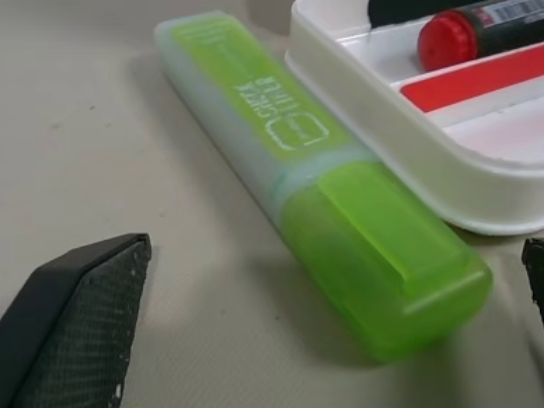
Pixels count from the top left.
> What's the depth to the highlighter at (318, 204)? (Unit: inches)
~4.2 inches
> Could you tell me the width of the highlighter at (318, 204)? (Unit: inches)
~1.0 inches
